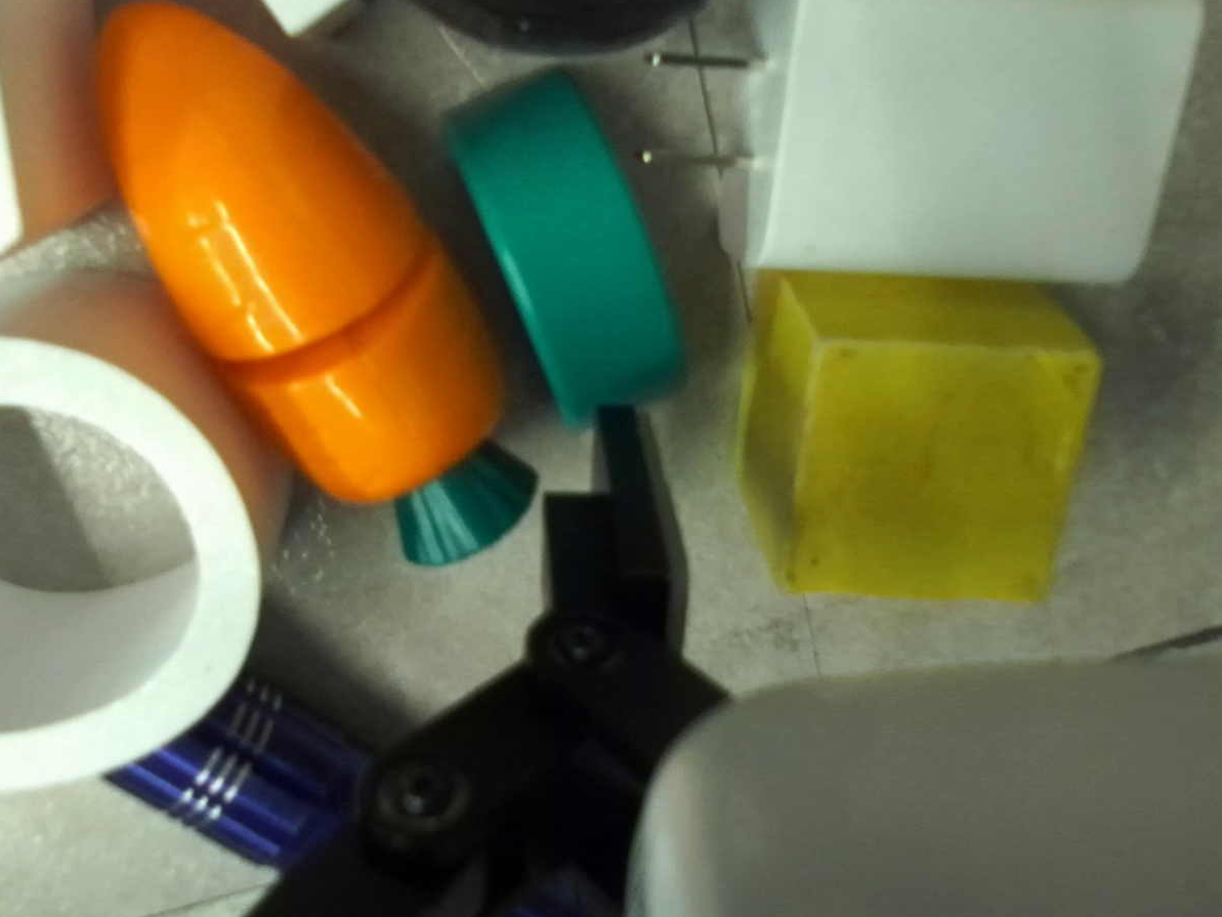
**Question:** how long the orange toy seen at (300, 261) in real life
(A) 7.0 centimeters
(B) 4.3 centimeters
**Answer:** (A)

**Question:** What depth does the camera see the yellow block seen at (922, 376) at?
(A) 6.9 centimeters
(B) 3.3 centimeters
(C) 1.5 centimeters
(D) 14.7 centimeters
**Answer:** (D)

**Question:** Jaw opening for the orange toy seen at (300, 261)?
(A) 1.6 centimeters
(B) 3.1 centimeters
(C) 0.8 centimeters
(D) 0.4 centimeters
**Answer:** (B)

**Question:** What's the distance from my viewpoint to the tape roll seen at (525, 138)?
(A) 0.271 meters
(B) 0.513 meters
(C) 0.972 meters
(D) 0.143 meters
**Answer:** (D)

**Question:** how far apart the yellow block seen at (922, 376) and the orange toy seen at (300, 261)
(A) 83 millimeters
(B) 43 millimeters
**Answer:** (A)

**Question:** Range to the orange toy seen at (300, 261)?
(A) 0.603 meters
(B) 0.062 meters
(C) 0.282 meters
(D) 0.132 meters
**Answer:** (D)

